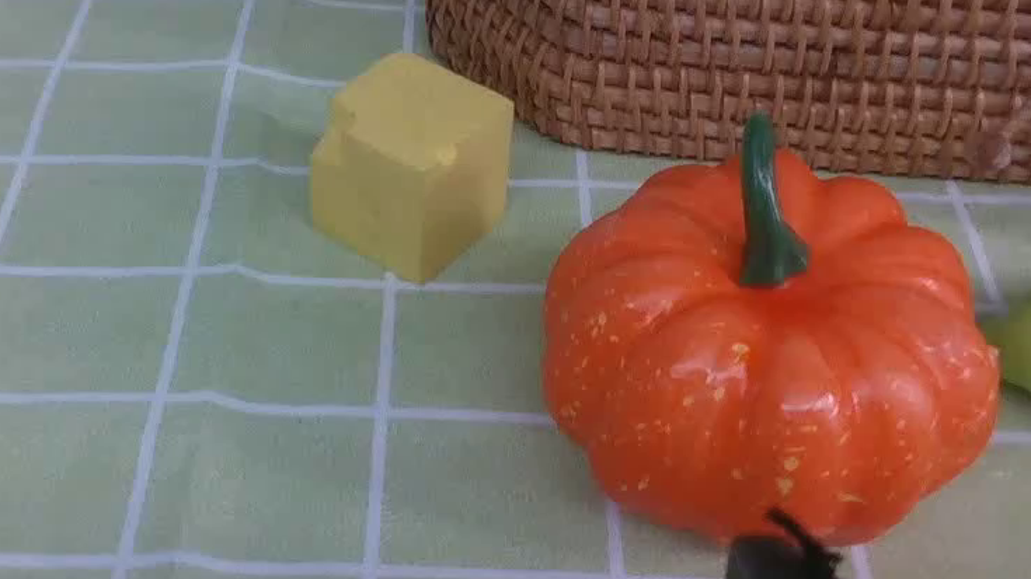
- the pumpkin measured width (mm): 82
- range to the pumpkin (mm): 222
